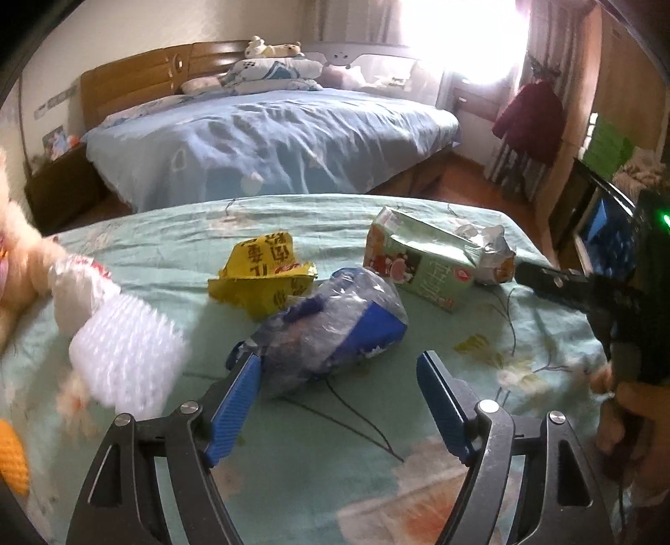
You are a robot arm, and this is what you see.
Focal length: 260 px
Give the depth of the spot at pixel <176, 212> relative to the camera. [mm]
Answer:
About 260 millimetres from the camera.
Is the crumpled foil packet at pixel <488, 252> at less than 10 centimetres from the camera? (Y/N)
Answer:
N.
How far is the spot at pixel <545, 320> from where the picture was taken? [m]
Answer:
I'd estimate 0.199 metres.
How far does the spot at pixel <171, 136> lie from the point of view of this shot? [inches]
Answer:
12.8 inches from the camera.
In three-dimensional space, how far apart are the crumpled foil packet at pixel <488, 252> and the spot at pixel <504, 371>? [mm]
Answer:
The distance is about 102 millimetres.
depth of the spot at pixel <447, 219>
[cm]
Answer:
It's 29.8 centimetres away.
